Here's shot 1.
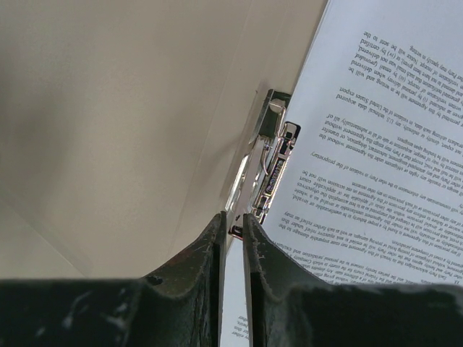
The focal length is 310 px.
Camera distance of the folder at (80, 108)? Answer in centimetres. The depth of the folder at (80, 108) is 18.2 centimetres.
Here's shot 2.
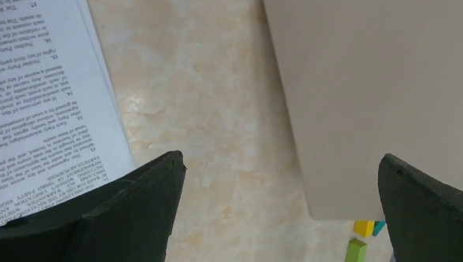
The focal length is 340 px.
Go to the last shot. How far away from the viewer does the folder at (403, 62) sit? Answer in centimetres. The z-distance from the camera to the folder at (403, 62) is 29.4 centimetres.
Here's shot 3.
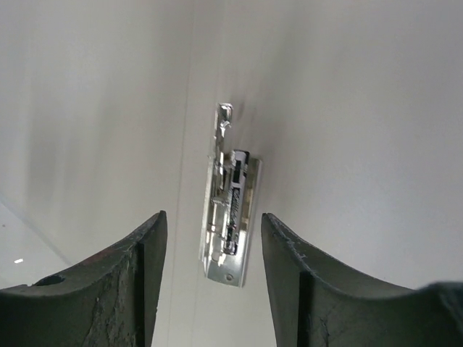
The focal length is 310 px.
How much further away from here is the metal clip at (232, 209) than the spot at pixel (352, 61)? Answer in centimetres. The extra depth of the metal clip at (232, 209) over the spot at pixel (352, 61) is 3.3 centimetres.
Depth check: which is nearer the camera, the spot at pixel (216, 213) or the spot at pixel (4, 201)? In the comparison between the spot at pixel (216, 213) and the spot at pixel (4, 201), the closer to the camera is the spot at pixel (216, 213).
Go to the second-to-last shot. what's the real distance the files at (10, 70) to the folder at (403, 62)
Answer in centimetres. In the real scene, the files at (10, 70) and the folder at (403, 62) are separated by 31.8 centimetres, point to point.
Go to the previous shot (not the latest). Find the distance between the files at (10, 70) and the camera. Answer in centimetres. Looking through the camera, the files at (10, 70) are about 26.4 centimetres away.
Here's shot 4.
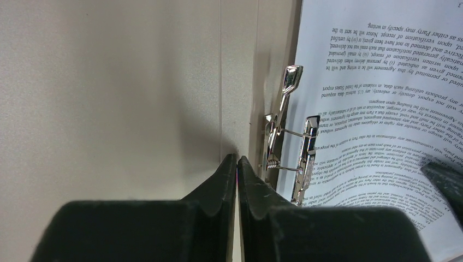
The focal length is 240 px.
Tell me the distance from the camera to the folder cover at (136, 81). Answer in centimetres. The folder cover at (136, 81) appears at a camera distance of 11.1 centimetres.
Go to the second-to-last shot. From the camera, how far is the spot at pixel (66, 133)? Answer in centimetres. Relative to the camera, the spot at pixel (66, 133) sits at a depth of 24.3 centimetres.
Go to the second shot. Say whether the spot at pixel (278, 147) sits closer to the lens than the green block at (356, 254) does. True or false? true
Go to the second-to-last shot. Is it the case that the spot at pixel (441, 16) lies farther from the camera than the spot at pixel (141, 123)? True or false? false
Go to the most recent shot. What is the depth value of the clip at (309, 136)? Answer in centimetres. The camera is separated from the clip at (309, 136) by 15.5 centimetres.
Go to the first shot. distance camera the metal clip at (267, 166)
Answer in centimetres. The camera depth at the metal clip at (267, 166) is 20.1 centimetres.
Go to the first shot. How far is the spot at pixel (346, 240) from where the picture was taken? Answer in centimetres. Looking through the camera, the spot at pixel (346, 240) is about 22.3 centimetres away.
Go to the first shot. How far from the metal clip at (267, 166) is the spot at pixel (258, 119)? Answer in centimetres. The distance separating the spot at pixel (258, 119) and the metal clip at (267, 166) is roughly 3.1 centimetres.
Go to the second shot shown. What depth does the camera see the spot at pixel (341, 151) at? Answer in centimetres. Looking through the camera, the spot at pixel (341, 151) is about 35.8 centimetres away.
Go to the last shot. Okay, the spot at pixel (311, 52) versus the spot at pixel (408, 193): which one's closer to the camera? The nearer to the camera, of the spot at pixel (311, 52) and the spot at pixel (408, 193), is the spot at pixel (311, 52).
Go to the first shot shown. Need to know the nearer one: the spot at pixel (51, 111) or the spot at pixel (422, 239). Of the spot at pixel (51, 111) and the spot at pixel (422, 239), the shallower in depth is the spot at pixel (51, 111).
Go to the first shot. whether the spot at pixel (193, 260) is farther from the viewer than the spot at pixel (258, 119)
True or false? false
